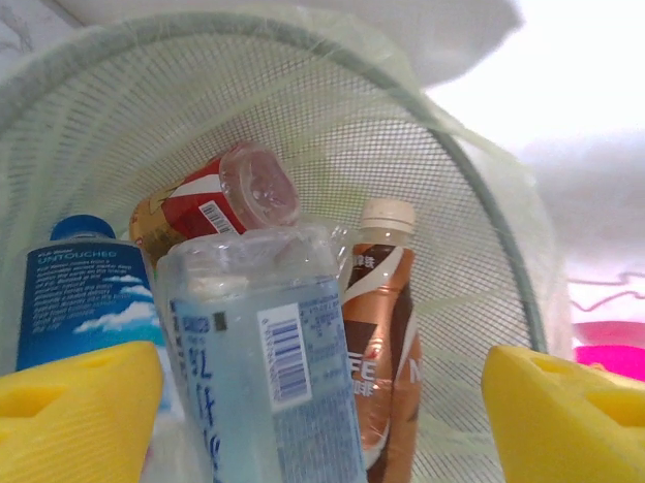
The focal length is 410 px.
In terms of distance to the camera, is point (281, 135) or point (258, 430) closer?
point (258, 430)

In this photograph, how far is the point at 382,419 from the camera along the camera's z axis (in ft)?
0.69

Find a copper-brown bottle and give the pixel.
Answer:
[387, 303]

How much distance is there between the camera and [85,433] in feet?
0.22

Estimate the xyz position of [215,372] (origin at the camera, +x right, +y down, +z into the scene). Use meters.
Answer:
(-0.033, 0.041, 0.126)

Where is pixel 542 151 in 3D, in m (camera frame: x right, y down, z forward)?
(0.192, -0.079, 0.352)

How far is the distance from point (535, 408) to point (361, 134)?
0.18 meters

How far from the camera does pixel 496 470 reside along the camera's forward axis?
0.664 feet

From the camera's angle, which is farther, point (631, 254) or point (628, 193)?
point (631, 254)

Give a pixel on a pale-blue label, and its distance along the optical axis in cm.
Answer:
(263, 375), 12.9 cm

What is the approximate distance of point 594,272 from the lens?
0.45m

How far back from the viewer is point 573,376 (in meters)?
0.07

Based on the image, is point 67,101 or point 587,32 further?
point 587,32

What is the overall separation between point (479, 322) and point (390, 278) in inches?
2.38

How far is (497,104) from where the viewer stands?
13.15 inches

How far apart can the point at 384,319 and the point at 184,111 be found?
0.14 metres

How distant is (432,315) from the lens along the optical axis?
0.25 metres

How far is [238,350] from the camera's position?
127 mm

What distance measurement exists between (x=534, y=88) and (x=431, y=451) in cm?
27.2
